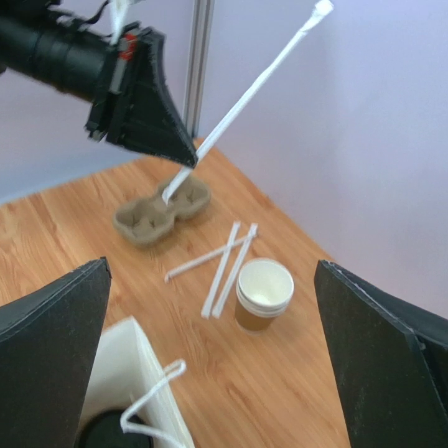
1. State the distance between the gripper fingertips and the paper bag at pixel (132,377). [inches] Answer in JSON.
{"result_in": 14.2}
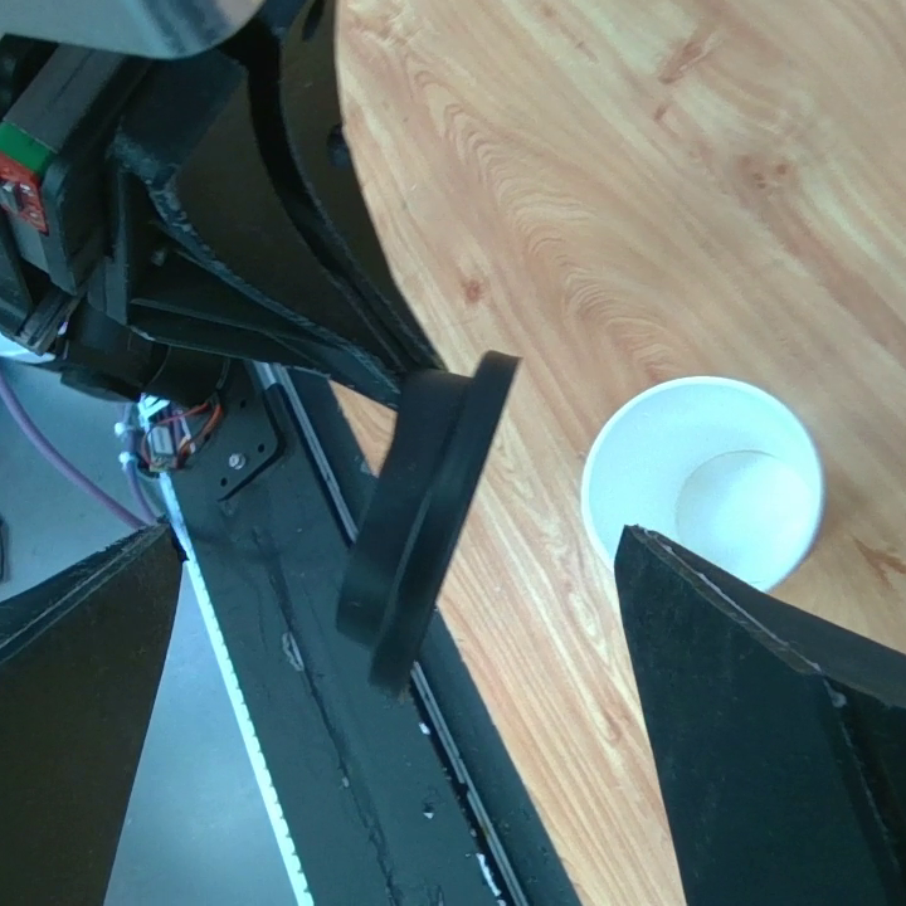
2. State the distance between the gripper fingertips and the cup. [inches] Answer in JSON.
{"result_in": 11.1}
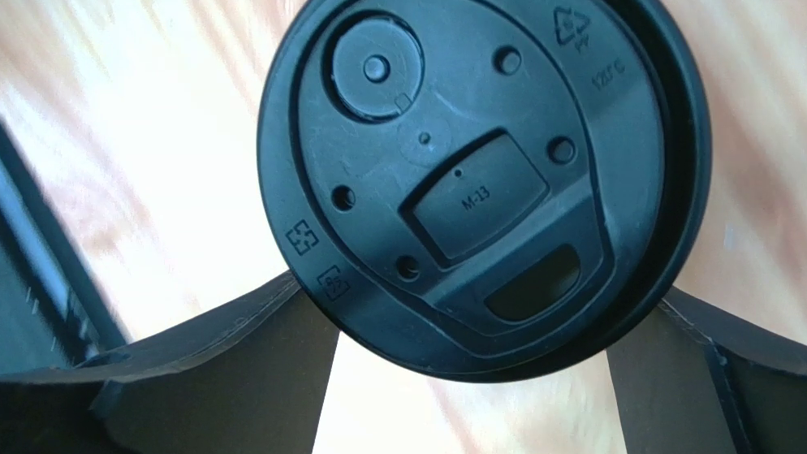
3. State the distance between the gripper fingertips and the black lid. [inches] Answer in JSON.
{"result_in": 2.5}
